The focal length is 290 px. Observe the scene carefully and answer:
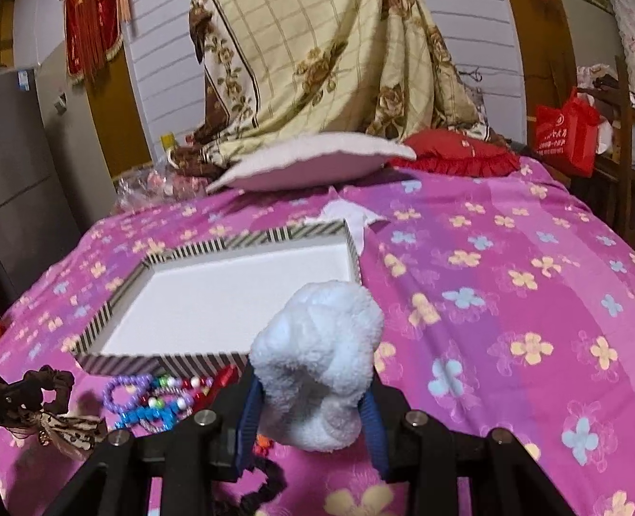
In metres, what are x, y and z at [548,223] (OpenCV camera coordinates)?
(0.404, -0.072, 0.391)

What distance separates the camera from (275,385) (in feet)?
0.32

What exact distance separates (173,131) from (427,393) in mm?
1441

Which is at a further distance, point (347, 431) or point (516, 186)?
point (516, 186)

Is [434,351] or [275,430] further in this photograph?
[434,351]

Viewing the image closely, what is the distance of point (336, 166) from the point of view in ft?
1.91

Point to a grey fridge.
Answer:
(0, 190)

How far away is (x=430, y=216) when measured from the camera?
1.507ft

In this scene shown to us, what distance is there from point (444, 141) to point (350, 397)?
74.1 cm

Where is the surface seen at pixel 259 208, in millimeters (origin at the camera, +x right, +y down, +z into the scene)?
(-124, -108, 619)

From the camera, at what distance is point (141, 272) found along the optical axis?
0.41 metres

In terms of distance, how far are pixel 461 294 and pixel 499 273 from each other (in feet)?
0.23

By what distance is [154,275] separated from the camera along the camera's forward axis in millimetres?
433

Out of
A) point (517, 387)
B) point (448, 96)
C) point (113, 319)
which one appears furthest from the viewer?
point (448, 96)

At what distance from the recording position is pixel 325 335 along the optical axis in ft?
0.30

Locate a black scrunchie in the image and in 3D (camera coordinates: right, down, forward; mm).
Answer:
(253, 495), at (-39, 147, 134)

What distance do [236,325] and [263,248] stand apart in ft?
0.49

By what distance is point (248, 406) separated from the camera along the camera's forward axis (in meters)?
0.08

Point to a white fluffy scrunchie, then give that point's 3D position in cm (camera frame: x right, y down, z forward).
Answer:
(319, 366), at (0.1, 3.5, 9.0)

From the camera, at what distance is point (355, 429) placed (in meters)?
0.10

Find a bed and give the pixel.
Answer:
(510, 294)
